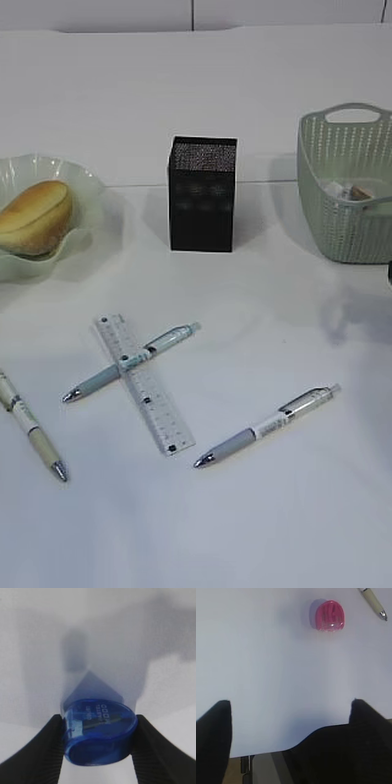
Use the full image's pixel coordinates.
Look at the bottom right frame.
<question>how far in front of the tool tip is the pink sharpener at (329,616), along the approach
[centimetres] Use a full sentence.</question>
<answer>The forward distance from the fingertips along the gripper's axis to the pink sharpener at (329,616) is 23.9 centimetres.</answer>
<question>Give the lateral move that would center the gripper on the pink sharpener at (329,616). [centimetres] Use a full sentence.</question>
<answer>The side offset from the fingertips to the pink sharpener at (329,616) works out to 5.4 centimetres to the right.</answer>
